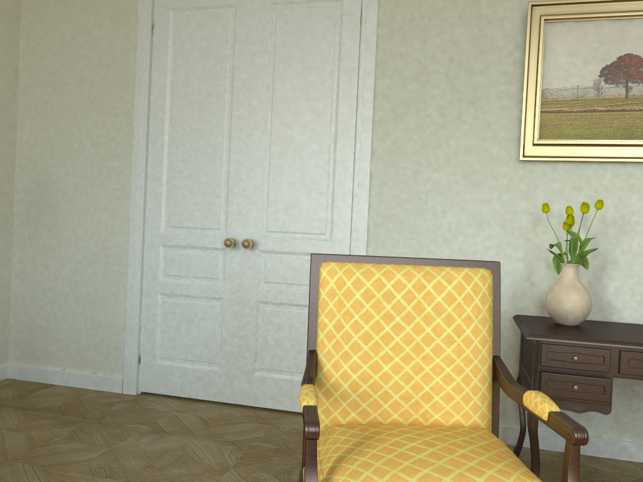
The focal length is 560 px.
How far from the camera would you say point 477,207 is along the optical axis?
3218mm

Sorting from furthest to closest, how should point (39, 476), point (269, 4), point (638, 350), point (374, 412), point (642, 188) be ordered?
point (269, 4) > point (642, 188) > point (39, 476) > point (638, 350) > point (374, 412)

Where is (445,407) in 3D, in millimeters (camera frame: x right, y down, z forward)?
(410, 551, 1841)

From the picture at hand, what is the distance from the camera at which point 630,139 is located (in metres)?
3.01

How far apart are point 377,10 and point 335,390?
2.42m

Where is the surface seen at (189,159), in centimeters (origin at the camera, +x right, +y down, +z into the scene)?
(-87, -54, 368)

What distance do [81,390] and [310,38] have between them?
110 inches

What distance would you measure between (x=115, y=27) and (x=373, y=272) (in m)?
2.94

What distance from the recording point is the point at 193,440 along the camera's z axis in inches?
118

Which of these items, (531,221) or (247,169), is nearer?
(531,221)

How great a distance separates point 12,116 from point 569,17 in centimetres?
368

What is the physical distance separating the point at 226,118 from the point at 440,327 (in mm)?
2302

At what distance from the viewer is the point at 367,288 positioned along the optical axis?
1.86 m

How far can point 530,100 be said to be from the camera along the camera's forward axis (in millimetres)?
3111

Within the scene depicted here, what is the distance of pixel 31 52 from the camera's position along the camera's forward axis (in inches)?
156

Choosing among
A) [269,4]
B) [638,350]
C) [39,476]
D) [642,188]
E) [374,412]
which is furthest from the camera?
[269,4]

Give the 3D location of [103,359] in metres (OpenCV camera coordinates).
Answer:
(-1.50, 0.82, 3.84)

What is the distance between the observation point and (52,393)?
3.70m

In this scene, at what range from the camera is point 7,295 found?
4.00 meters

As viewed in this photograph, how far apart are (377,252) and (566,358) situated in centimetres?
129

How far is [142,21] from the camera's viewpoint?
12.2 feet

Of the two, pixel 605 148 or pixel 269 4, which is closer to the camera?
pixel 605 148

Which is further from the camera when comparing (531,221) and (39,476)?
(531,221)
